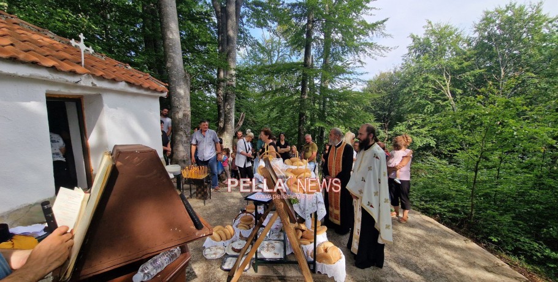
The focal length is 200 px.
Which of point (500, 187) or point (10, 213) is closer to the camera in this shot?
point (10, 213)

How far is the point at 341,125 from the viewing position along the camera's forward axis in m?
10.7

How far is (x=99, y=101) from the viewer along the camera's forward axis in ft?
11.5

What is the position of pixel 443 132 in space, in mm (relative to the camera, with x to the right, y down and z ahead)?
(3874, -195, 4809)

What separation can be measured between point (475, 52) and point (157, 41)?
2465cm

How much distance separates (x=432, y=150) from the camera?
54.6ft

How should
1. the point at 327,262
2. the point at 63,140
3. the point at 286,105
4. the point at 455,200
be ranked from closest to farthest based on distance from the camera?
the point at 327,262, the point at 63,140, the point at 455,200, the point at 286,105

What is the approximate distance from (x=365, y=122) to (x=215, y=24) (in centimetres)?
935

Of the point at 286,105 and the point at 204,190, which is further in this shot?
the point at 286,105

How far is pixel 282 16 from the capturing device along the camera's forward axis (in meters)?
9.09

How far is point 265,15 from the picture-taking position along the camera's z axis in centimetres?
1038

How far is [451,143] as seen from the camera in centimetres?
511

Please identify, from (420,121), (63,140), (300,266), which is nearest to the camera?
(300,266)

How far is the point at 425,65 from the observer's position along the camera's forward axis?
1791 cm

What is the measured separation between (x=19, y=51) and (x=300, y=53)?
13.3 m

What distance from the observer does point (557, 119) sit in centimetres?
472

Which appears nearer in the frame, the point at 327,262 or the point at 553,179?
the point at 327,262

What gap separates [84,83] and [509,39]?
2705 cm

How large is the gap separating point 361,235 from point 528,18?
24917 millimetres

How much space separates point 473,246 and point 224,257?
4.39 m

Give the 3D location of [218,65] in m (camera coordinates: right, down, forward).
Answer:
(-2.47, -3.08, 8.37)

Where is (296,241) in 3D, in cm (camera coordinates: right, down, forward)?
(19, 111, 225)

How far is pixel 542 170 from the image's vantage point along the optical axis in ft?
16.7
